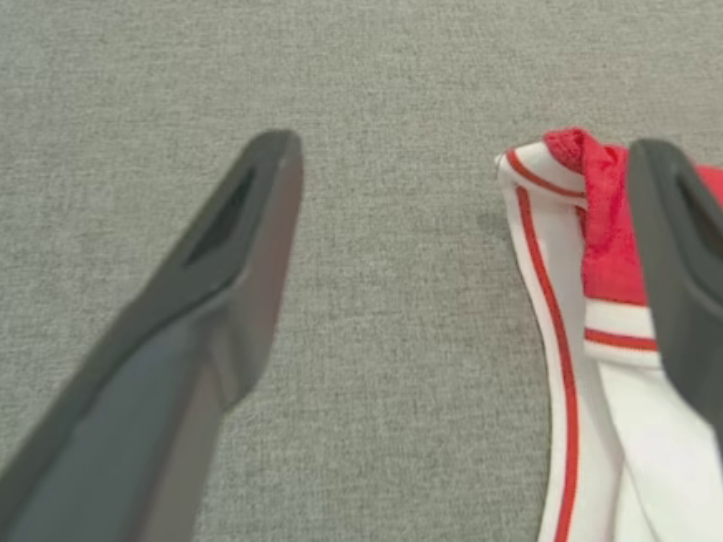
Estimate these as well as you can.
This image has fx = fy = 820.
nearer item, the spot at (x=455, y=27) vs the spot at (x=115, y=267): The spot at (x=115, y=267).
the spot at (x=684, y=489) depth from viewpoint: 223 millimeters.
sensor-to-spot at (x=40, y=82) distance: 304 millimeters.
